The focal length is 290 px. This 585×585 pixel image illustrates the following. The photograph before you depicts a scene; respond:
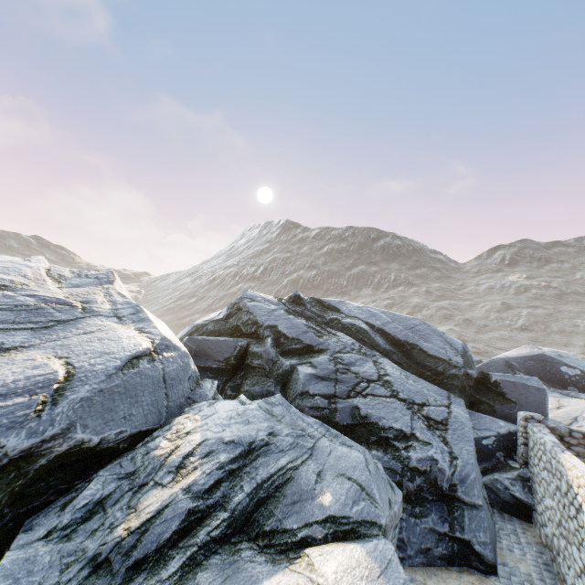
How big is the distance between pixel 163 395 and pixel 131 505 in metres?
2.69

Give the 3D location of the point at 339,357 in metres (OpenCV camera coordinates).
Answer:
(1.89, 2.63, 11.77)

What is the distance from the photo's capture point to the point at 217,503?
5016 mm

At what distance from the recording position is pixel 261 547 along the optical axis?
15.1 ft

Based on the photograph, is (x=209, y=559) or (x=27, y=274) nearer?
(x=209, y=559)

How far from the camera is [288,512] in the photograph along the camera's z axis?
5129mm

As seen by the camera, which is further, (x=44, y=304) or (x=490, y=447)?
(x=490, y=447)

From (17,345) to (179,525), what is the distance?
5.76m

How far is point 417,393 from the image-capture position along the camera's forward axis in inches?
415

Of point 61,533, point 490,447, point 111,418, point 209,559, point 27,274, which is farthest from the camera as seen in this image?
point 490,447

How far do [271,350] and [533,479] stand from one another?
9747mm

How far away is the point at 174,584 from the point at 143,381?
4.09 metres

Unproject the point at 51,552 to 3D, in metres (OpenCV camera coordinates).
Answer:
(-3.63, 3.92, 4.41)

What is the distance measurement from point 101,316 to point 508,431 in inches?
589

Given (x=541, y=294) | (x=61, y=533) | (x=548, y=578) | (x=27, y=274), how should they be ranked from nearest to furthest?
1. (x=61, y=533)
2. (x=548, y=578)
3. (x=27, y=274)
4. (x=541, y=294)

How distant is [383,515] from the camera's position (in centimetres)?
503

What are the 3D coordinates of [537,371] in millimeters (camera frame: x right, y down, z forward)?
(15038, 4845, 17922)

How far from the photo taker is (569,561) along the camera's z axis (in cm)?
650

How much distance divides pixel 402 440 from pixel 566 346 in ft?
164

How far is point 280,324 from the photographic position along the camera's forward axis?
13.2 metres

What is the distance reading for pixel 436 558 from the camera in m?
7.30

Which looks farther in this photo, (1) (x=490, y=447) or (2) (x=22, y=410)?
(1) (x=490, y=447)

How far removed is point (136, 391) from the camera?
22.1ft
